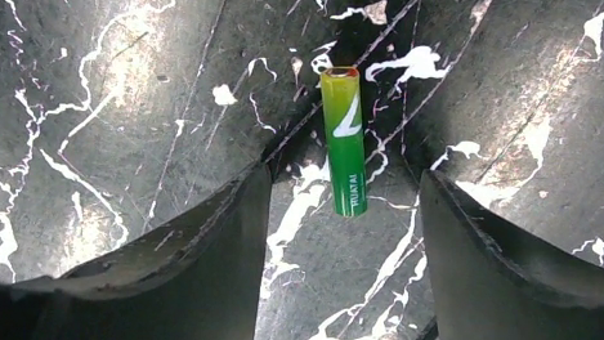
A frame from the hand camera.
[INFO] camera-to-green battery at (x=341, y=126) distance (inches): 5.3
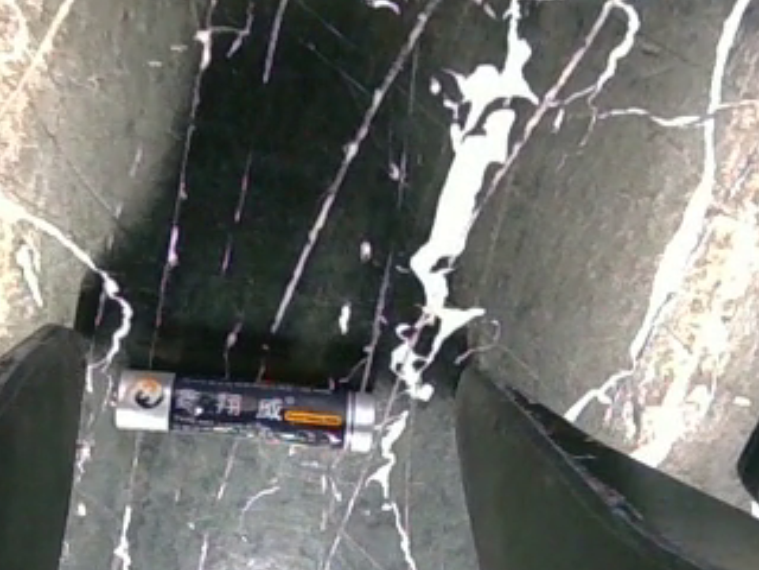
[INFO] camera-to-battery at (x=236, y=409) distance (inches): 5.9
